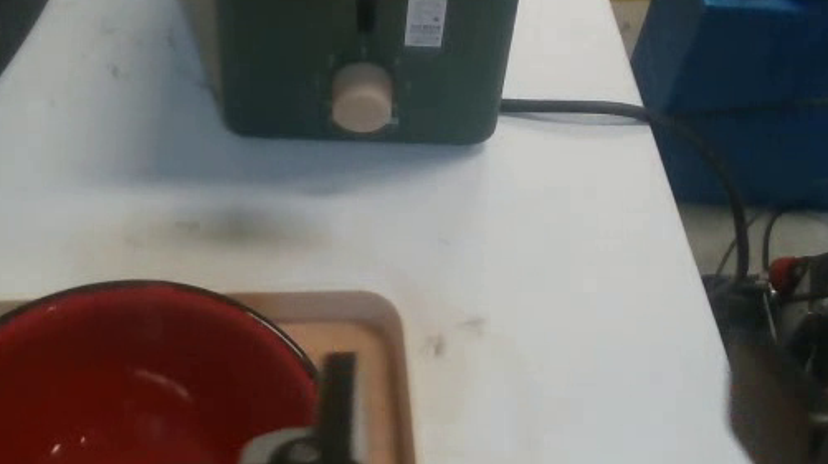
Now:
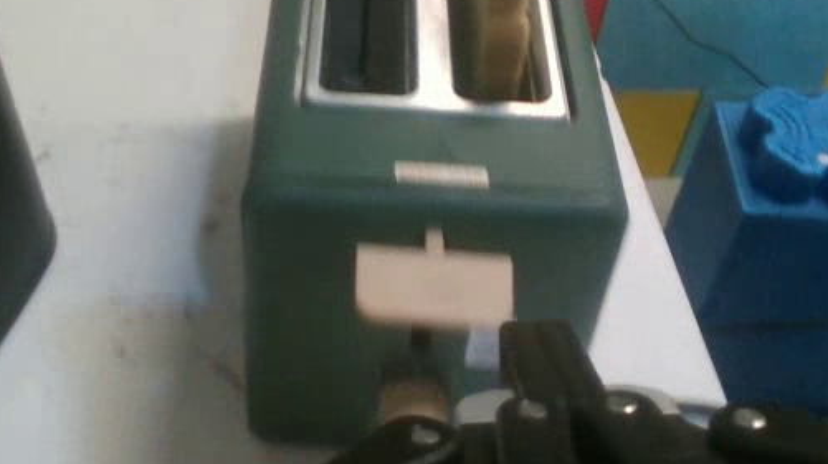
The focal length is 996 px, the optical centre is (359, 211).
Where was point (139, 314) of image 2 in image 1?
[129, 42]
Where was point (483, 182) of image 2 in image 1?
out of view
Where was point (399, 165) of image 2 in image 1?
out of view
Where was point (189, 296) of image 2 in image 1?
[171, 28]
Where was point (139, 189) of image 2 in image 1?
out of view
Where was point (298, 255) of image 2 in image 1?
out of view
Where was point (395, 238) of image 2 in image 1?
out of view
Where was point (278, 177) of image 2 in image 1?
out of view
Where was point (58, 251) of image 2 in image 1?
out of view
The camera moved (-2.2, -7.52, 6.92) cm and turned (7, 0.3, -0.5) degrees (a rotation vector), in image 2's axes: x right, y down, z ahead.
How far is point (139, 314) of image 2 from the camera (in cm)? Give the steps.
In image 1: (129, 42)
Lens distortion: small
Corrected for the turn = (129, 42) rotated by (-7, -0.3, 0.5) degrees = (128, 163)
Shift in y = 163 - 314 = -151 px
Pixels from centre = 163 - 211 = -48 px
Depth = (focal length · move down - pixels from centre · move ahead) / shift = (996 · (-7.52) - (-48) · 6.92) / (-151) = (-7489.92 - (-332.16)) / (-151) = -7157.76 / (-151) = 47.4 cm
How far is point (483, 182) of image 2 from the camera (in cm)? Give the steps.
In image 1: out of view, so can't triangulate
Depth by eye ≈ 32.0 cm
